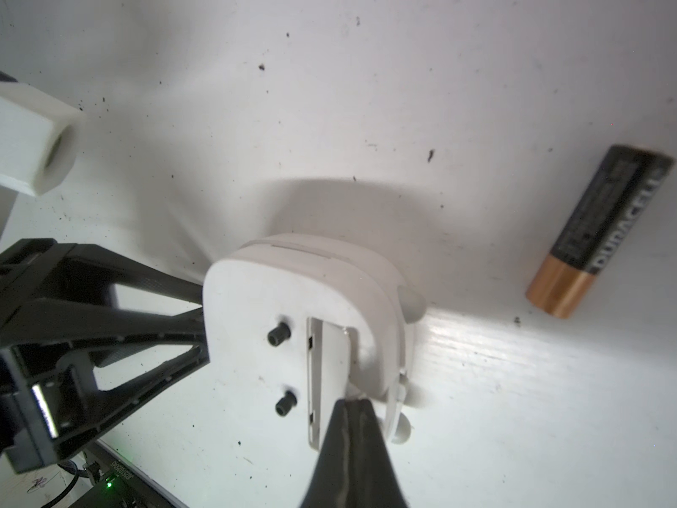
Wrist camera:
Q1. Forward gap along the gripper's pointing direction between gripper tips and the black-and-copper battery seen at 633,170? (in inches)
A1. 0.4 inches

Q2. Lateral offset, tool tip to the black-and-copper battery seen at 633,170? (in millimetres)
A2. 72 millimetres right

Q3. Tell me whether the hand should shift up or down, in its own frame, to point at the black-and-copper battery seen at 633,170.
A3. up

